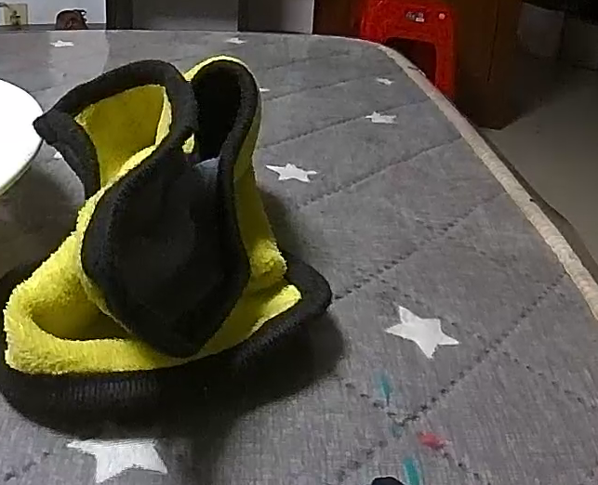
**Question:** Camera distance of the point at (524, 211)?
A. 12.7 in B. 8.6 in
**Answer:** A

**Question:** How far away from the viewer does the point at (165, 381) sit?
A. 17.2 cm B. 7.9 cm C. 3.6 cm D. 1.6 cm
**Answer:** A

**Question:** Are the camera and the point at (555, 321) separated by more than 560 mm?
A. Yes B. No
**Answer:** B

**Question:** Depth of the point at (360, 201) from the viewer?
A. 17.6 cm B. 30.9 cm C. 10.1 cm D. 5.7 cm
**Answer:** B

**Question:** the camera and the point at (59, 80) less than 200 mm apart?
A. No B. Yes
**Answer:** A

